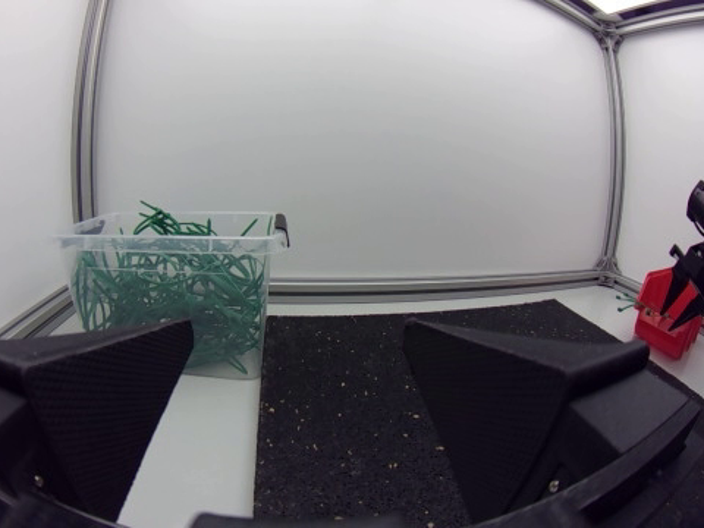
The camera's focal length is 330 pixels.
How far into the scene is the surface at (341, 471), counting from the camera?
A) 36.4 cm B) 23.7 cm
B)
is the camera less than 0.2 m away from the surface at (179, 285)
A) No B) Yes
A)
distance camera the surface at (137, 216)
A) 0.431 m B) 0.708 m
A)
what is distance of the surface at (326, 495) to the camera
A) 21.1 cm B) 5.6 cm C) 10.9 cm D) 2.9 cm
A)
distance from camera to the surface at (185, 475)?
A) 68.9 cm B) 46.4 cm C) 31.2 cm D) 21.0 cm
D)
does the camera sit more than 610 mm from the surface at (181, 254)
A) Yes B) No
B)
